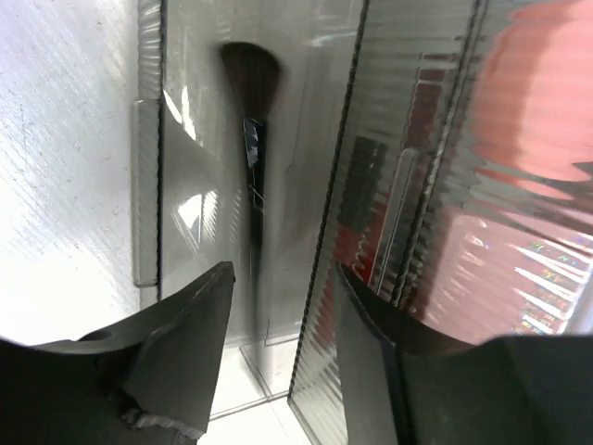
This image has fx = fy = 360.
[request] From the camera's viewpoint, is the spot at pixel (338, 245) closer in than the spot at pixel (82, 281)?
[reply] Yes
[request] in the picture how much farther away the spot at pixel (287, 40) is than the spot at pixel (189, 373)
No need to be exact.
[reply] It's 4 inches farther away.
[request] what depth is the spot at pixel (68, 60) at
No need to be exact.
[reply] 6 inches or so.
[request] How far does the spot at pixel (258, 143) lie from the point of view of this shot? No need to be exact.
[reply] Roughly 8 inches from the viewpoint.
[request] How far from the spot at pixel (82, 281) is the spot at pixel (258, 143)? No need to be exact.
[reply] That's roughly 4 inches.
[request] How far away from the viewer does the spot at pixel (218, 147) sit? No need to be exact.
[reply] Depth: 7 inches.
